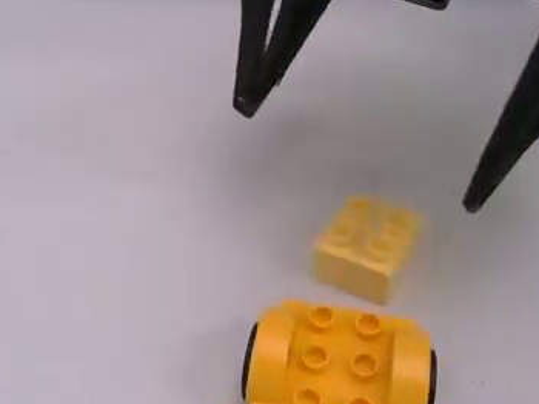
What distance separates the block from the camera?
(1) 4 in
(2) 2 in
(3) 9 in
3
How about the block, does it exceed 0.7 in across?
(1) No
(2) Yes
2
